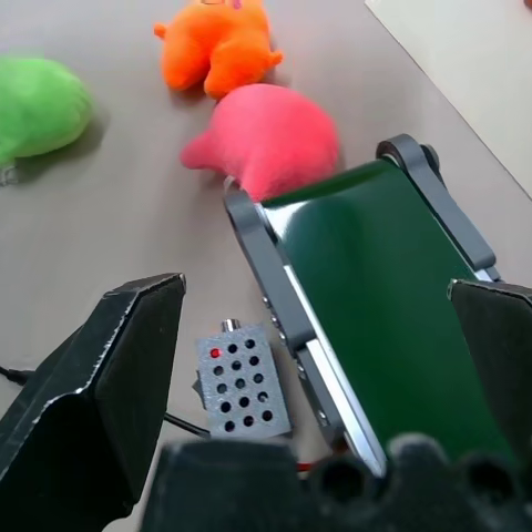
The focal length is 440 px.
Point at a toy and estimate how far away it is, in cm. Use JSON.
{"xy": [217, 41], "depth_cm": 34.2}
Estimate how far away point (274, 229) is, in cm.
22.6
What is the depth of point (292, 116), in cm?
28.9
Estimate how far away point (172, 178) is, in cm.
32.4
